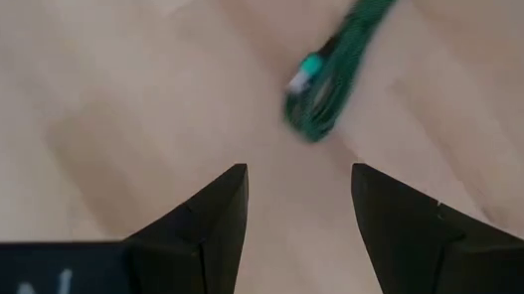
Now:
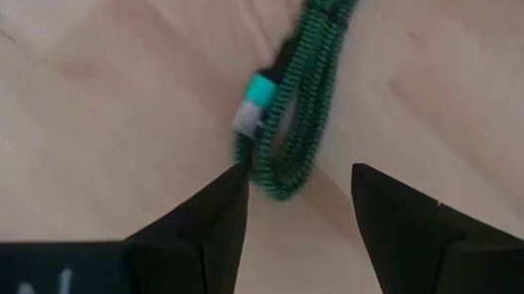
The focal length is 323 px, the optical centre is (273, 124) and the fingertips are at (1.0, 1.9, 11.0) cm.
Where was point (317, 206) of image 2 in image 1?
[334, 157]
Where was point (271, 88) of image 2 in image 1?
[319, 63]
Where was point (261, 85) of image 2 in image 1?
[312, 60]
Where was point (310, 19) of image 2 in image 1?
[351, 25]
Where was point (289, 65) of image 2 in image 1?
[333, 52]
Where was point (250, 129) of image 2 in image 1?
[299, 90]
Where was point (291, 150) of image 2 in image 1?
[320, 113]
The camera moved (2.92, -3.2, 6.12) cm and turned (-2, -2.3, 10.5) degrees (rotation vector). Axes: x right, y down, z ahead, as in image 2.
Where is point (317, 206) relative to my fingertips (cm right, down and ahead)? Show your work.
Match in image 1: (334, 157)
Lens distortion: small
Without the rotation = (334, 157) rotated by (2, 2.3, -10.5) degrees = (351, 133)
Disparity in y = 133 - 206 = -73 px
Pixels from centre = 133 - 124 = 9 px
Depth = (focal length * move down - pixels from centre * move ahead) / disparity = (323 * (-3.2) - 9 * 6.12) / (-73) = (-1033.6 - 55.08) / (-73) = -1088.68 / (-73) = 14.9 cm
Right of the camera = (x - centre x) * depth / focal length = (317 - 273) * 14.9 / 323 = 2.0 cm
Down from the camera = (y - centre y) * depth / focal length = (206 - 124) * 14.9 / 323 = 3.8 cm
Offset = (right, down, depth) - fingertips = (2.0, 3.8, 14.9) - (1.0, 1.9, 11.0) = (1.0, 1.9, 3.9) cm
Would the fingertips close on that exact spot? no
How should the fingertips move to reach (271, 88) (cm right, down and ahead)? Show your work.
Match in image 1: (319, 63)
Lens distortion: small
Without the rotation = (319, 63) rotated by (2, 2.3, -10.5) degrees = (320, 42)
Disparity in x = 320 - 271 = 49 px
Pixels from centre = 320 - 273 = 47 px
Depth = (focal length * move right - pixels from centre * move ahead) / disparity = (323 * 2.92 - 47 * 6.12) / 49 = (943.16 - 287.64) / 49 = 655.52 / 49 = 13.4 cm
Right of the camera = (x - centre x) * depth / focal length = (271 - 273) * 13.4 / 323 = -0.1 cm
Down from the camera = (y - centre y) * depth / focal length = (88 - 124) * 13.4 / 323 = -1.5 cm
Offset = (right, down, depth) - fingertips = (-0.1, -1.5, 13.4) - (1.0, 1.9, 11.0) = (-1.1, -3.4, 2.4) cm
Would the fingertips close on that exact spot? no
